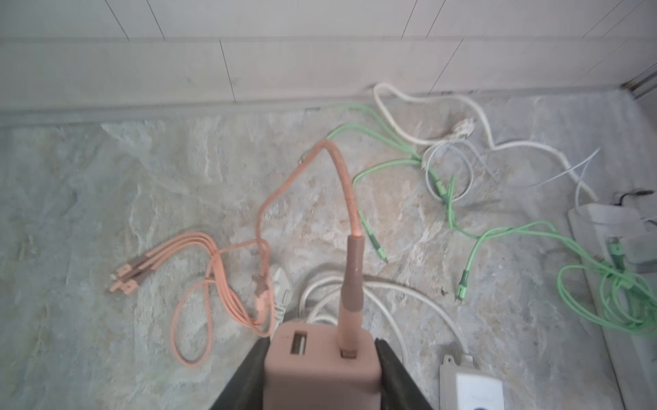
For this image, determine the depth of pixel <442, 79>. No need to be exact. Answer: 37 centimetres
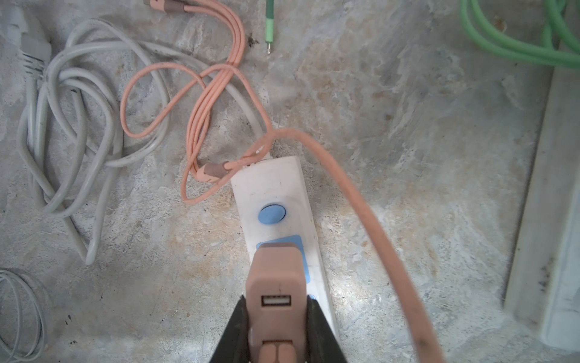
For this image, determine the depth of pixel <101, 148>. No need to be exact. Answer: 18 centimetres
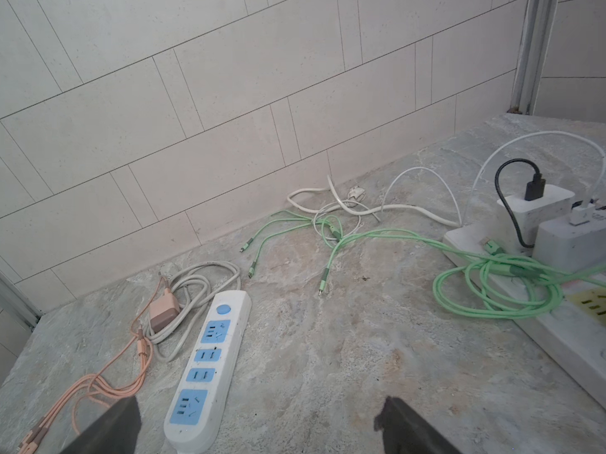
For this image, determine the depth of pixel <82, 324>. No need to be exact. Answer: 44 centimetres
